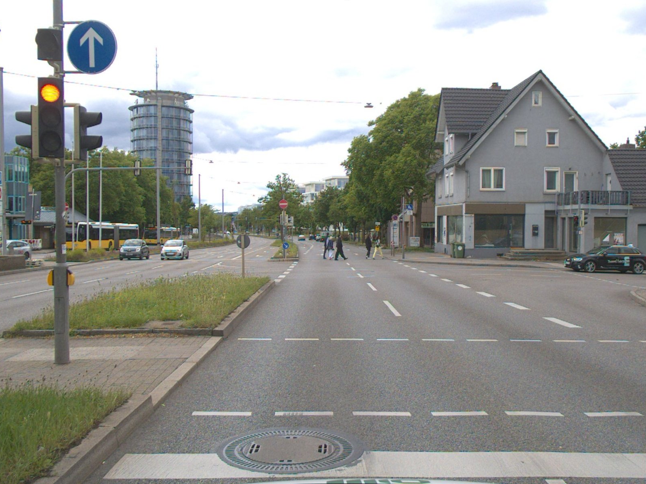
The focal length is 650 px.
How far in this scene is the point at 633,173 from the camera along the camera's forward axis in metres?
41.3

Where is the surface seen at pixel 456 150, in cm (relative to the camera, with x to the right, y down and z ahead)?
(969, -636, 4693)

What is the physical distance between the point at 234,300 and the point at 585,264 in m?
26.1

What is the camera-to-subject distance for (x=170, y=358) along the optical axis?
26.6 feet

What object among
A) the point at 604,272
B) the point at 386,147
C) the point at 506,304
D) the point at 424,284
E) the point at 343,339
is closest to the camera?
the point at 343,339

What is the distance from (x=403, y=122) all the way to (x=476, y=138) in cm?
1781

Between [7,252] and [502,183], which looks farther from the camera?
[502,183]

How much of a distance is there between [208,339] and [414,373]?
348cm

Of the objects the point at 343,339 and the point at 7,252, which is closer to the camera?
the point at 343,339

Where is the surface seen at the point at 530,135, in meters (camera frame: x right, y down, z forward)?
(13.98, -6.87, 43.47)

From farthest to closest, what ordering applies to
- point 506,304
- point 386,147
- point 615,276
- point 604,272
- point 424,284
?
1. point 386,147
2. point 604,272
3. point 615,276
4. point 424,284
5. point 506,304

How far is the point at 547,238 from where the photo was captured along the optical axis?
4408 cm

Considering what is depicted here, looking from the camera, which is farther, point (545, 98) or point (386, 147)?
point (386, 147)

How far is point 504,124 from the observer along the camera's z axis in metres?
43.4

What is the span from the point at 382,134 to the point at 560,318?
161 ft

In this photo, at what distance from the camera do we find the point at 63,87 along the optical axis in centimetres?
745

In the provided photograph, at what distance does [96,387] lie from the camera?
20.6 ft

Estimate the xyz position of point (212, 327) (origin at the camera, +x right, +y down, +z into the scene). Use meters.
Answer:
(-1.66, 1.23, 9.91)

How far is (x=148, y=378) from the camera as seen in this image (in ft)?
22.7

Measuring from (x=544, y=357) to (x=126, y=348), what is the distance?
18.2 feet

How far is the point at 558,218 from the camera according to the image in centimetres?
4374

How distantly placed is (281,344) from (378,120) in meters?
55.8

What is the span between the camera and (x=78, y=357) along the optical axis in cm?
824
